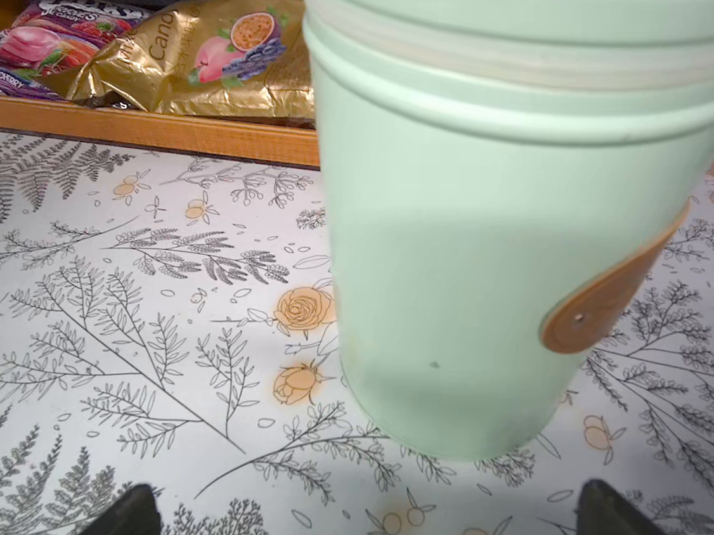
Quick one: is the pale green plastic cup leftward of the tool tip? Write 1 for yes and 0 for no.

0

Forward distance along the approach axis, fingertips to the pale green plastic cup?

0.014m

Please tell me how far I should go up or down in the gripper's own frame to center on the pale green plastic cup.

0.078m up

